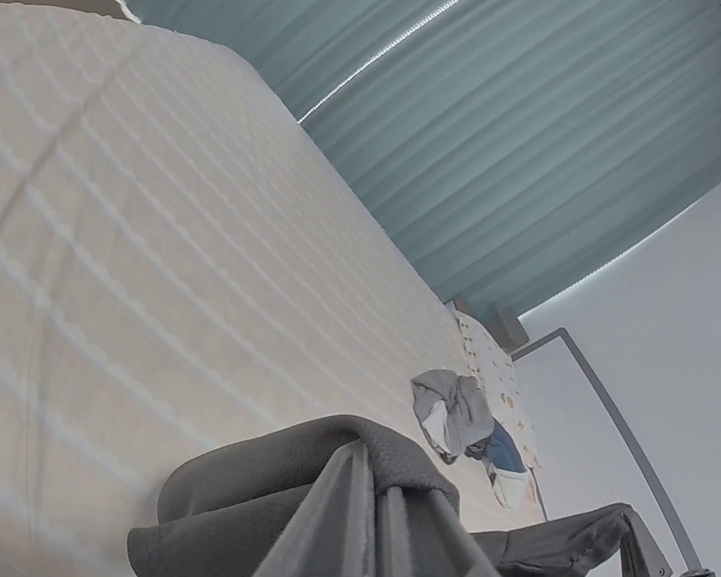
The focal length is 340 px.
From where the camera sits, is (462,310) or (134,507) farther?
(462,310)

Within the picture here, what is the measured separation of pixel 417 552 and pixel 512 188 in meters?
1.880

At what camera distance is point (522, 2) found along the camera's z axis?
3.949 ft

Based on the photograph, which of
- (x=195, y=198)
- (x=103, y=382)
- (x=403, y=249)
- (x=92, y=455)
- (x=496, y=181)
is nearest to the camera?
(x=92, y=455)

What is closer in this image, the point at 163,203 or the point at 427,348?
the point at 163,203

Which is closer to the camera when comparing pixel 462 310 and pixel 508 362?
pixel 508 362

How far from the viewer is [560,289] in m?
1.923

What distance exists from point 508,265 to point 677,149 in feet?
4.097

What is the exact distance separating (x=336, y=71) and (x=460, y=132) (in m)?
0.672

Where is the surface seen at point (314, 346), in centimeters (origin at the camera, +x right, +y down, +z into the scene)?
(-7.9, 9.9, 58.7)

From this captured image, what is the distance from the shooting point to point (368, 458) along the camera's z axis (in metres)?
0.084

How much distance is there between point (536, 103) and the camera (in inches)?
56.42

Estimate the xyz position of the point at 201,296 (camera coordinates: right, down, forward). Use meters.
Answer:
(-0.210, 0.011, 0.430)

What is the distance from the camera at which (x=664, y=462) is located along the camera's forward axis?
2.866 feet

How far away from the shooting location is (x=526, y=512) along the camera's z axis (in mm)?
986

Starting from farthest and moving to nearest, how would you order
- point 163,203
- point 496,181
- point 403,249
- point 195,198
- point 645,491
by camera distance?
point 403,249
point 496,181
point 645,491
point 195,198
point 163,203

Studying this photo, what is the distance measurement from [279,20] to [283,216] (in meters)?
1.292

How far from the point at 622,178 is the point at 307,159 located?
1.697 meters

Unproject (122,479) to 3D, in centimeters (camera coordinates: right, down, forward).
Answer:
(-20.1, 16.2, 23.5)

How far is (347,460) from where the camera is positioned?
83mm

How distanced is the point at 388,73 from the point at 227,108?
97.4 centimetres

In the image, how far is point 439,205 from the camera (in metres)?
1.744

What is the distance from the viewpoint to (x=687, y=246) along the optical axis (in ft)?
4.606
